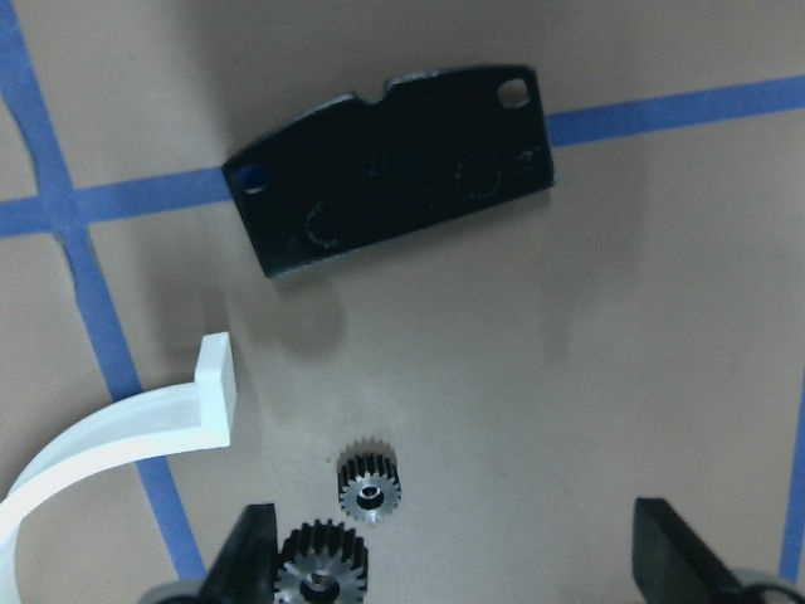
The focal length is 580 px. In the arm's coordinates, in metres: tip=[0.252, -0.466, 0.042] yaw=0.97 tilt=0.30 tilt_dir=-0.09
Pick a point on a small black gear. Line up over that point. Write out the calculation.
Small black gear: pixel (370, 493)
Where the gripper would land: (421, 421)
Offset right in the picture ≈ -0.019 m
Offset up in the picture ≈ -0.024 m
Picture right, in the arm's axes = (cos(yaw), sin(yaw)) = (cos(0.97), sin(0.97)) = (0.565, 0.825)
Picture up, in the arm's axes = (-sin(yaw), cos(yaw)) = (-0.825, 0.565)
Move = offset right × picture right + offset up × picture up = -0.019 × (0.565, 0.825) + (-0.024) × (-0.825, 0.565) = (0.009, -0.029) m
Target = tip + move = (0.252, -0.466) + (0.009, -0.029) = (0.261, -0.495) m
Distance to move = √(0.009² + (-0.029)²) = 0.030 m
Lined up to begin with (within 0.02 m)? 0.030 ≥ 0.02, so no
